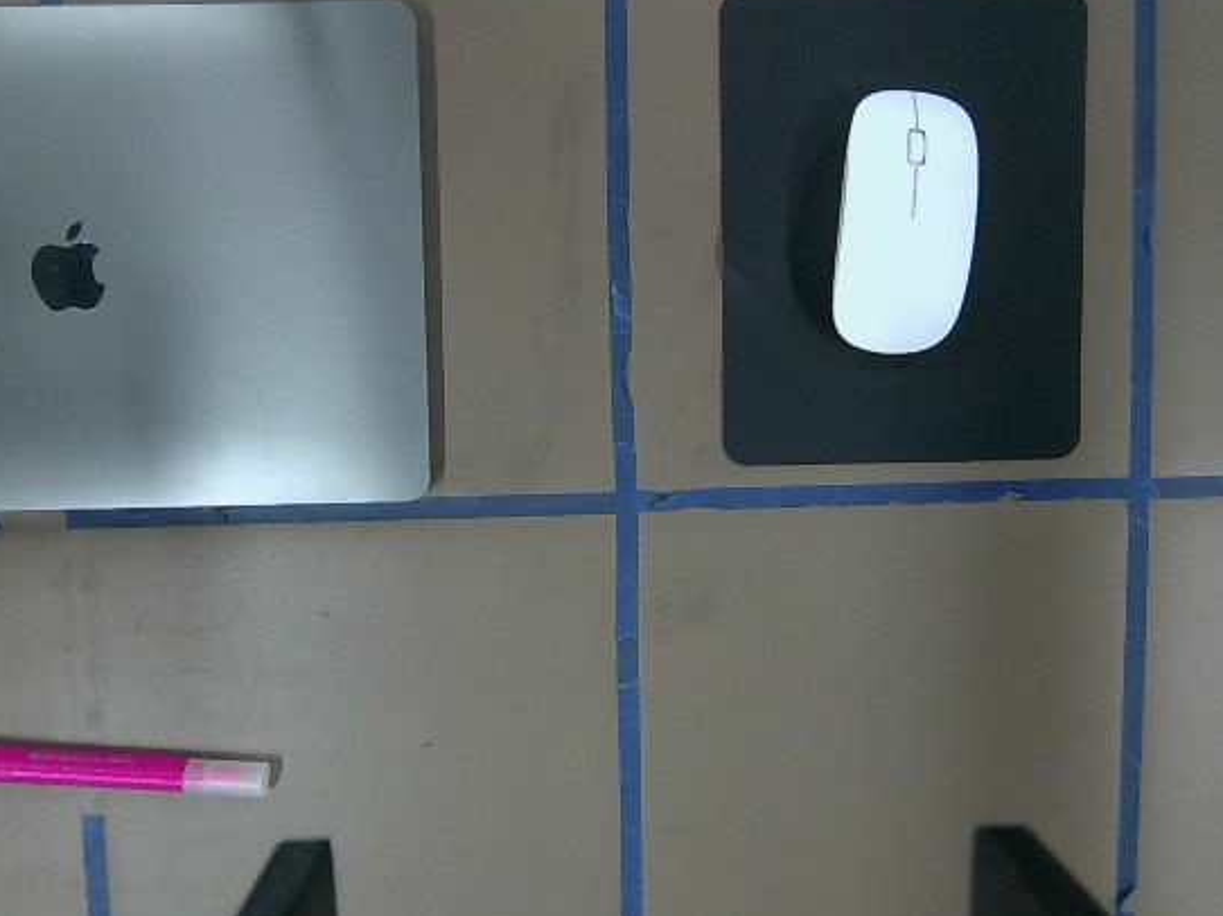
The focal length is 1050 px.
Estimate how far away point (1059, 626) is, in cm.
49.2
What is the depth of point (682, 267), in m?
0.47
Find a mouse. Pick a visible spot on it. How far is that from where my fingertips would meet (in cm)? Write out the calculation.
Where the fingertips would meet: at (645, 856), depth: about 16.0 cm
Mouse: at (908, 222), depth: about 44.7 cm
Ahead = object depth - fingertip depth = 44.7 - 16.0 = 28.7 cm
Right of the fingertips: about 13.3 cm
Down from the fingertips: about -16.7 cm
Straight-line distance = sqrt(ahead^2 + right^2 + down^2) = sqrt(28.7^2 + 13.3^2 + (-16.7)^2) = 35.8 cm
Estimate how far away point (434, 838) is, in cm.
48.9
